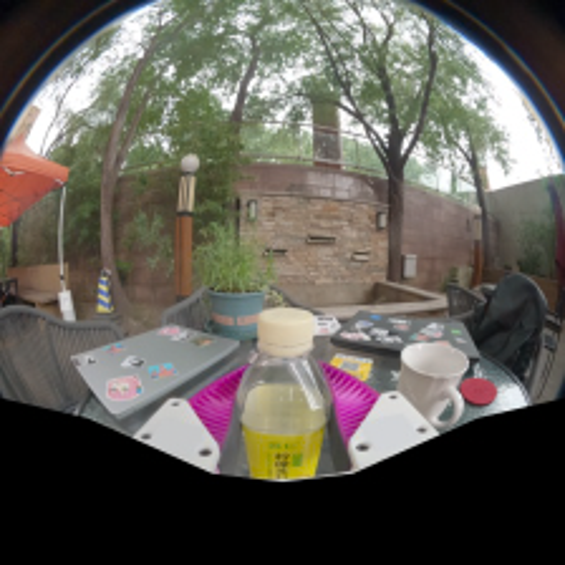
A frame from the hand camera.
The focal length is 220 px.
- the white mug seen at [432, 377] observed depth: 0.17 m
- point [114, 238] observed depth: 2.37 m
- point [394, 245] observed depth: 3.45 m
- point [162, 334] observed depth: 0.44 m
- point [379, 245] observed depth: 3.54 m
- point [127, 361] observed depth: 0.29 m
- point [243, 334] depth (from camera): 0.49 m
